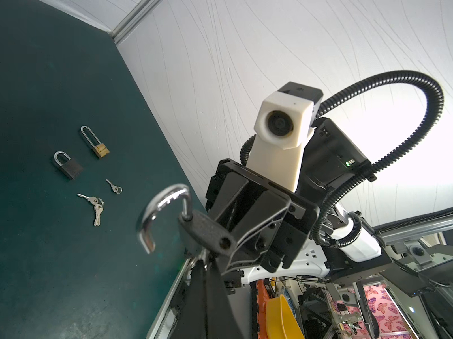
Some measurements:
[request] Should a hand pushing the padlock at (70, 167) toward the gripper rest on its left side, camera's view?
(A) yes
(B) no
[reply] A
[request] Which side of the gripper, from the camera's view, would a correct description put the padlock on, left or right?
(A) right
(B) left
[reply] B
